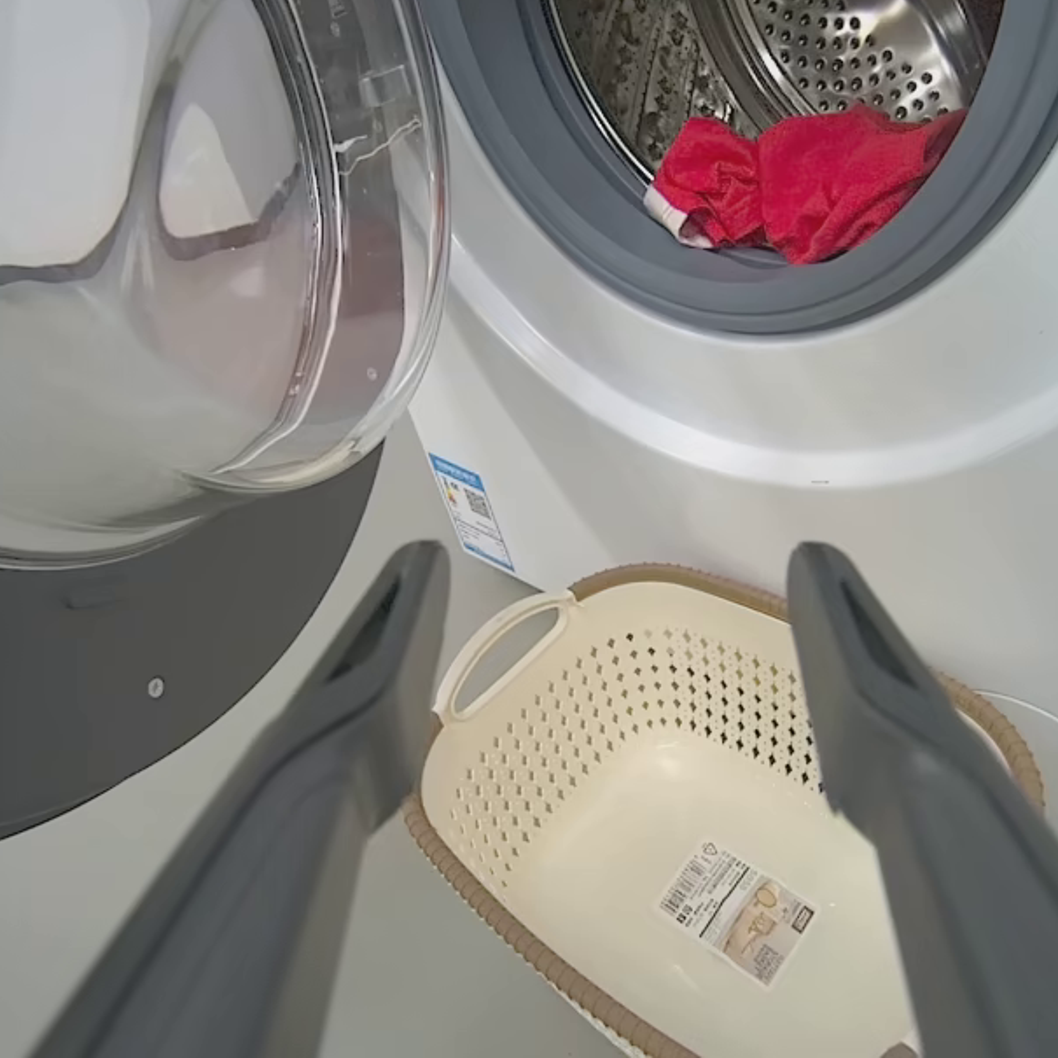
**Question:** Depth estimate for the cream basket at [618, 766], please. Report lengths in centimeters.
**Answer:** Approx. 60.9 cm.

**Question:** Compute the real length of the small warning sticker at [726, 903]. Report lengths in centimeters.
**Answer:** Approx. 8.0 cm.

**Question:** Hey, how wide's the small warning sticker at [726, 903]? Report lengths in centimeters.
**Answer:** Approx. 5.4 cm.

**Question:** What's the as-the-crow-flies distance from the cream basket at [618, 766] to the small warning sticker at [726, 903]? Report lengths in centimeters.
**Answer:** Approx. 12.3 cm.

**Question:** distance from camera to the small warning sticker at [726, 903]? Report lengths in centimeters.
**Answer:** Approx. 52.1 cm.

